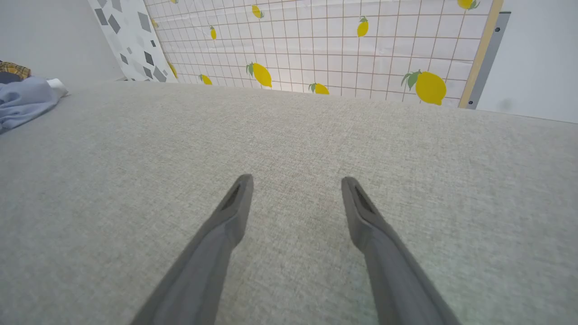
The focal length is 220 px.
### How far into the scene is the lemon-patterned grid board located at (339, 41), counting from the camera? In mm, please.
618

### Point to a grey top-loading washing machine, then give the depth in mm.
Not visible.

